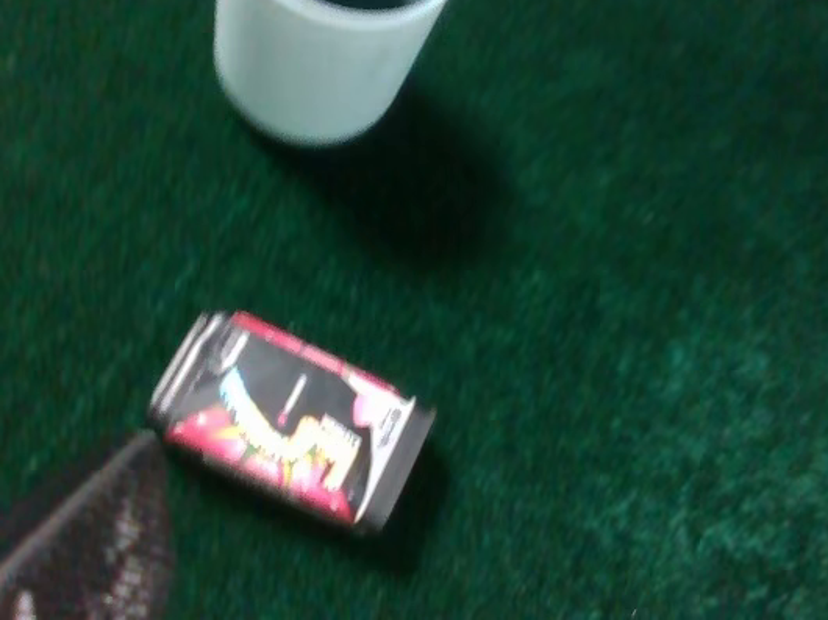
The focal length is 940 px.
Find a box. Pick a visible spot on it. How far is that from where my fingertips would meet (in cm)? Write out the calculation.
Where the fingertips would meet: at (533, 492), depth ≈ 12.0 cm
Box: at (292, 417), depth ≈ 28.2 cm
Ahead = object depth − fingertip depth = 28.2 − 12.0 = 16.2 cm
Right of the fingertips ≈ -6.5 cm
Down from the fingertips ≈ 1.9 cm
Total distance = √(ahead² + right² + down²) = √(16.2² + (-6.5)² + 1.9²) = 17.6 cm
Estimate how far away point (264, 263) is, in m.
0.34
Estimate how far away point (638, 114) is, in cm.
40.9
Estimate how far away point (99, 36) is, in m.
0.34
